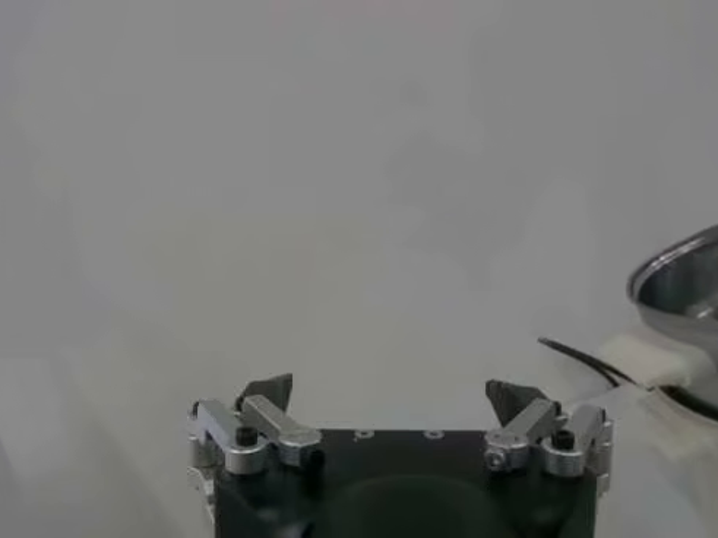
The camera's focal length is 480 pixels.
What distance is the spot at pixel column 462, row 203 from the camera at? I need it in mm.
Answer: It's 641 mm away.
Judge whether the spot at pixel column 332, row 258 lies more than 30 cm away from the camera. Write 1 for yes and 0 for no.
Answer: 1
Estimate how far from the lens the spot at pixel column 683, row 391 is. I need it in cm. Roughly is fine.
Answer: Around 34 cm.
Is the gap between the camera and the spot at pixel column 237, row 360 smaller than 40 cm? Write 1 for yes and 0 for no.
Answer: 0
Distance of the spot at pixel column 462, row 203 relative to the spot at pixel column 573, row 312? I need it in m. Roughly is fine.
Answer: ~0.22 m
